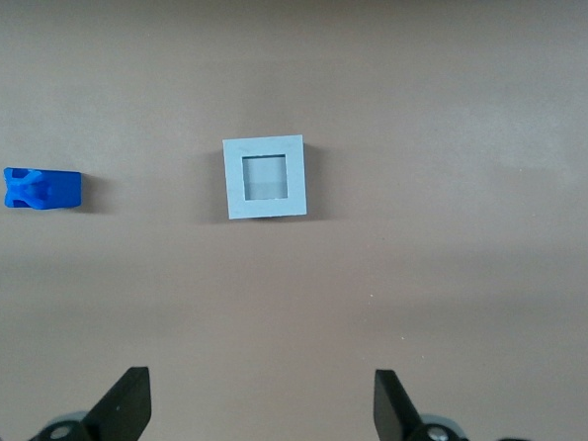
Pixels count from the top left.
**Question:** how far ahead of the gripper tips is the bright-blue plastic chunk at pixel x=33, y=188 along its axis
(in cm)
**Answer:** That'd be 28.9 centimetres.

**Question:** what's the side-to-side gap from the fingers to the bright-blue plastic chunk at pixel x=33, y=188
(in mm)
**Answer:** Best guess: 291 millimetres to the left.

